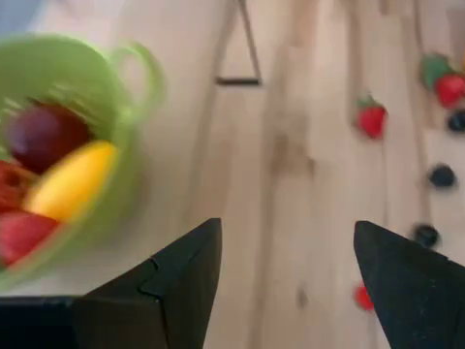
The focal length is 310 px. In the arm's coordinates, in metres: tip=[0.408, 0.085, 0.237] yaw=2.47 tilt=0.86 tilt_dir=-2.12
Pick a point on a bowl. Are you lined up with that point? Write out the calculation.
Bowl: at (114, 179)
Going straight down, the gripper lands at: (306, 306)
Offset right in the image ≈ -0.079 m
Offset up in the image ≈ 0.032 m
Image right, in the arm's axes = (cos(yaw), sin(yaw)) = (cos(2.47), sin(2.47)) = (-0.783, 0.622)
Image up, in the arm's axes = (-sin(yaw), cos(yaw)) = (-0.622, -0.783)
Move = offset right × image right + offset up × image up = -0.079 × (-0.783, 0.622) + 0.032 × (-0.622, -0.783) = (0.042, -0.074) m
New position = tip + move = (0.408, 0.085) + (0.042, -0.074) = (0.450, 0.011) m
Distance to move = √(0.042² + (-0.074)²) = 0.085 m
Lined up (within 0.02 m)? 0.085 ≥ 0.02, so no
